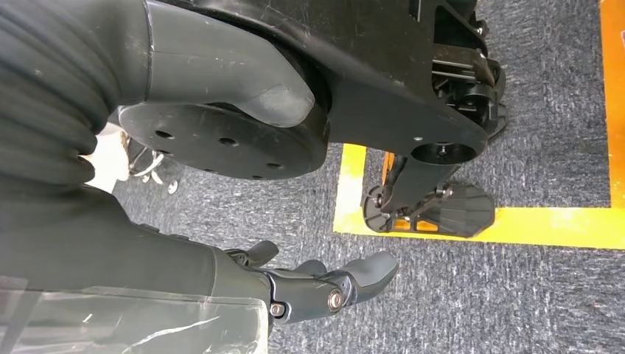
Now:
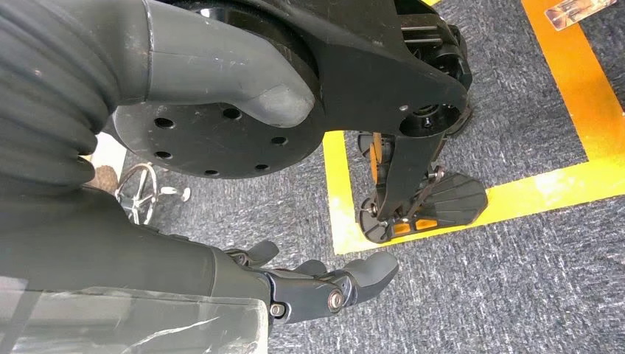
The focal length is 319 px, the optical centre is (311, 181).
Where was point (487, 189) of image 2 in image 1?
[497, 208]
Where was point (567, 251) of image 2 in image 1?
[556, 289]
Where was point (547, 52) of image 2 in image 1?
[608, 80]
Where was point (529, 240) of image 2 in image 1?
[523, 269]
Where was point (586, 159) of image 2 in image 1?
[608, 205]
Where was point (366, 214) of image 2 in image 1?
[371, 202]
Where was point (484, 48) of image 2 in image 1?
[541, 57]
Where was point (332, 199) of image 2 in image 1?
[342, 176]
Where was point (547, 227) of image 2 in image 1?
[545, 261]
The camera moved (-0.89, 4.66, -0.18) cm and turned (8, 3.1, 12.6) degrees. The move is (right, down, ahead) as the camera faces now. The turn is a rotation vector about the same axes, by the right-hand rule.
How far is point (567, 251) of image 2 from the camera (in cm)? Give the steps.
Same point in image 1: (556, 289)
Lens distortion: small
Corrected for the turn = (556, 289) rotated by (-8, -3.1, -12.6) degrees = (562, 279)
Shift in y = 279 - 251 = 28 px
Pixels from centre = 279 - 181 = 98 px
Depth = (focal length · move down - pixels from centre · move ahead) / shift = (319 · 4.66 - 98 · (-0.18)) / 28 = (1486.54 - (-17.64)) / 28 = 1504.18 / 28 = 53.7 cm
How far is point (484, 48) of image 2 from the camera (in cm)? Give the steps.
Same point in image 1: (541, 57)
Lens distortion: small
Corrected for the turn = (541, 57) rotated by (-8, -3.1, -12.6) degrees = (480, 68)
Shift in y = 68 - 48 = 20 px
Pixels from centre = 68 - 181 = -113 px
Depth = (focal length · move down - pixels from centre · move ahead) / shift = (319 · 4.66 - (-113) · (-0.18)) / 20 = (1486.54 - 20.34) / 20 = 1466.2 / 20 = 73.3 cm
